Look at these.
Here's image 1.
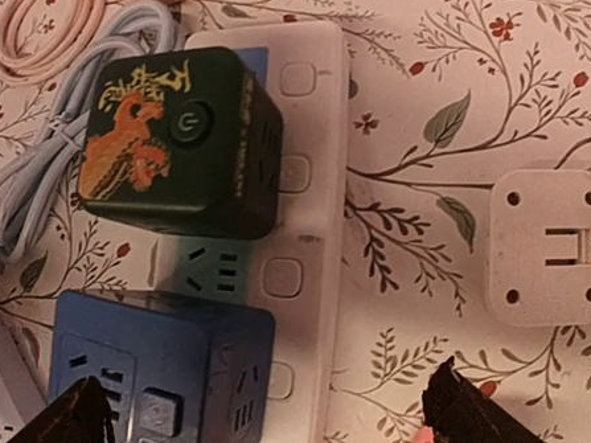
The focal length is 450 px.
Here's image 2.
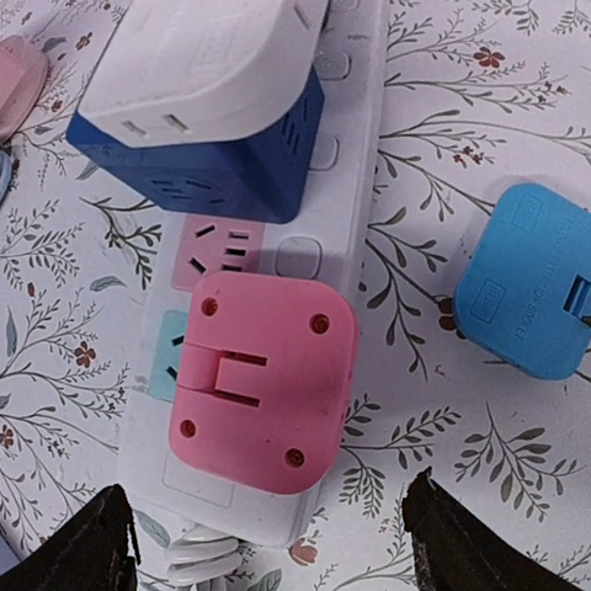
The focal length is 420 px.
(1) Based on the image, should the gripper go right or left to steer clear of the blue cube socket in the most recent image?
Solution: left
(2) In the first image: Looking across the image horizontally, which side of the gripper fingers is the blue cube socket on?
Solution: left
